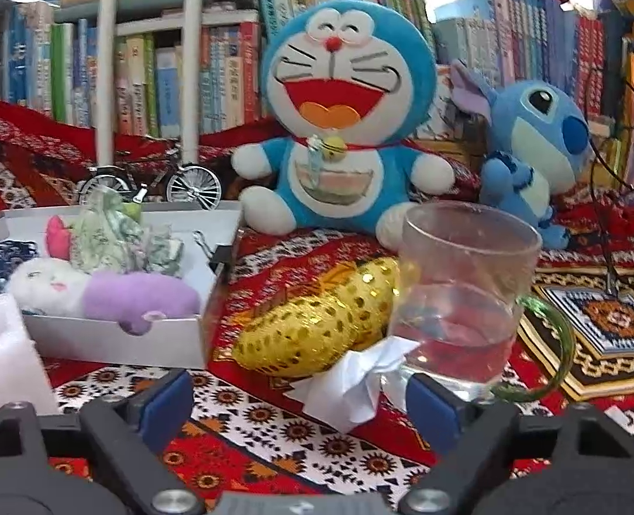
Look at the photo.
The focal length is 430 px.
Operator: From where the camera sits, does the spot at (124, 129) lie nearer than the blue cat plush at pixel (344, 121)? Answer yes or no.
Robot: No
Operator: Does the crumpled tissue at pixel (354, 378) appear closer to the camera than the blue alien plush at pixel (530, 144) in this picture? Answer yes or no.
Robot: Yes
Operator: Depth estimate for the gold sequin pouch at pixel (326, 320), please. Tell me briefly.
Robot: Around 0.213 metres.
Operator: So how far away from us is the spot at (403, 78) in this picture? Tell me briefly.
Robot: About 0.357 metres from the camera.
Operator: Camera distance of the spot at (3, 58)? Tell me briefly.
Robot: It's about 0.421 metres away.
